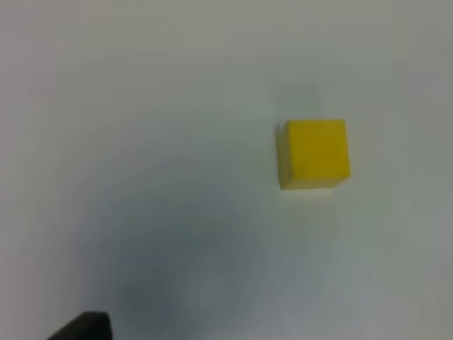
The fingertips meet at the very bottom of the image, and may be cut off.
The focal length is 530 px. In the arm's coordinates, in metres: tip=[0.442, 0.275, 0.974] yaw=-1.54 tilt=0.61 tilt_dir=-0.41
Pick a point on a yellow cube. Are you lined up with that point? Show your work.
Yellow cube: at (313, 161)
Spot straight below the gripper: (185, 295)
Offset right in the picture ≈ 0.076 m
Offset up in the picture ≈ 0.086 m
Picture right, in the arm's axes = (cos(yaw), sin(yaw)) = (cos(-1.54), sin(-1.54)) = (0.031, -1.000)
Picture up, in the arm's axes = (-sin(yaw), cos(yaw)) = (1.000, 0.031)
Move = offset right × picture right + offset up × picture up = 0.076 × (0.031, -1.000) + 0.086 × (1.000, 0.031) = (0.088, -0.073) m
Target = tip + move = (0.442, 0.275) + (0.088, -0.073) = (0.530, 0.202) m
Distance to move = √(0.088² + (-0.073)²) = 0.114 m
Lined up (within 0.02 m)? 0.114 ≥ 0.02, so no
